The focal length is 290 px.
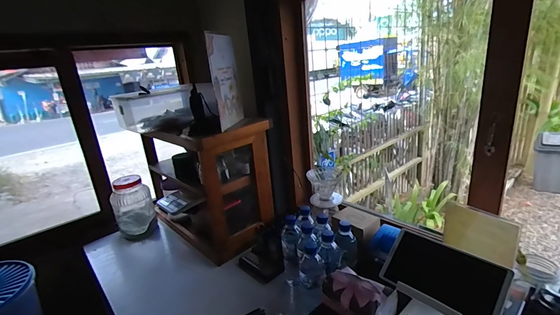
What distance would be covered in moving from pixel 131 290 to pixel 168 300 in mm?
127

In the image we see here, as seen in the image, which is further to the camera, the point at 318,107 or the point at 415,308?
the point at 318,107

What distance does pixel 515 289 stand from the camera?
2.477 ft

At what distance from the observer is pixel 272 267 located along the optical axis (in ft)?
3.091

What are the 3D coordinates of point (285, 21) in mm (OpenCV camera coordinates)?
(19, -480, 1034)

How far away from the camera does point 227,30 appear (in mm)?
1501

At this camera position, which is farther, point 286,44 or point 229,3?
point 229,3

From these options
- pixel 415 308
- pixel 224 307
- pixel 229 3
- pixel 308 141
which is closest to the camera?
pixel 415 308

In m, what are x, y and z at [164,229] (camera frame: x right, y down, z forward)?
(-0.499, 0.312, 1.264)

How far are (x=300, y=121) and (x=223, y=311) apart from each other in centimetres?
72.3

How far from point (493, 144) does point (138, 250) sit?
122.7 cm

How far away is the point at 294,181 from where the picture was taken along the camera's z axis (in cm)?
123.1

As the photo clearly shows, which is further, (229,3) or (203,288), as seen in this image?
(229,3)

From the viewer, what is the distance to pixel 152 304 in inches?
36.53

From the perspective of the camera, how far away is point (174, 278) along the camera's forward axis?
1036mm

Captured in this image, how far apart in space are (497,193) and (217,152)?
78.4cm

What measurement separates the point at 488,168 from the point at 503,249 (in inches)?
8.77

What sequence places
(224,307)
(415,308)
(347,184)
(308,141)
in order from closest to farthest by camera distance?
(415,308) < (224,307) < (308,141) < (347,184)

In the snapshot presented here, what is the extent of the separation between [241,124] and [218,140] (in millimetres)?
137

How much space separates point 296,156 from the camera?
3.965 ft

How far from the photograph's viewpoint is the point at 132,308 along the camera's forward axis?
0.898 m

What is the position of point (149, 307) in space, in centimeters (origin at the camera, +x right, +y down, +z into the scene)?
(-40.7, 46.9, 91.7)

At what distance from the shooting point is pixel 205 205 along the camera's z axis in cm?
108.1
